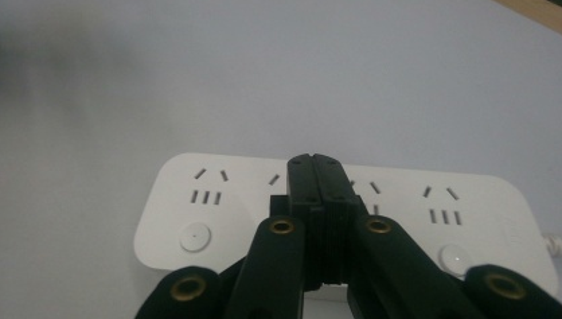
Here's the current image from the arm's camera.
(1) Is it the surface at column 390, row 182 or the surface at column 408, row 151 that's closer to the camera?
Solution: The surface at column 390, row 182.
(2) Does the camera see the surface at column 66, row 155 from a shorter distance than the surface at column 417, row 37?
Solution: Yes.
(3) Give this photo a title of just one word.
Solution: Sockets
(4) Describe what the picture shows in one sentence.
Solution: A black robotic gripper is held over a white power strip with several outlets and round buttons, lying on a plain pale grey surface.
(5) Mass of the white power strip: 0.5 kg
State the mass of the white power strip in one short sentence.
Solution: The white power strip has a mass of 0.5 kg.
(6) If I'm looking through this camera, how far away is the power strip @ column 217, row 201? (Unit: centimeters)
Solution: 15.6 centimetres.
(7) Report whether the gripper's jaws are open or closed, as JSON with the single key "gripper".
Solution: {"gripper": "closed"}
